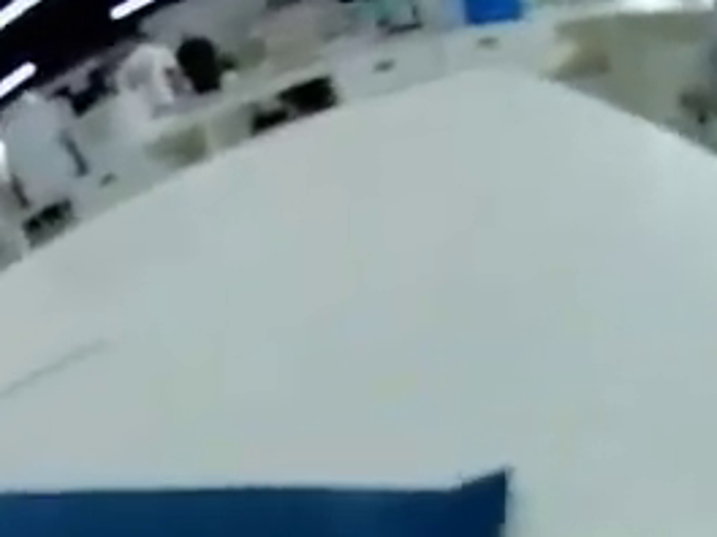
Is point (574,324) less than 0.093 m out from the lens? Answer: Nope
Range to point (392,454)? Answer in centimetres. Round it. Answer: The camera is 18 cm from point (392,454).
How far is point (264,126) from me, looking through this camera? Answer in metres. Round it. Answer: It's about 5.02 m away.
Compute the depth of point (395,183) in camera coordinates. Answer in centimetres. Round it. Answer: That's 45 cm.
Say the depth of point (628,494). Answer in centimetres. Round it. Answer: It's about 14 cm away.
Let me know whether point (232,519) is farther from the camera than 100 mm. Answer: Yep
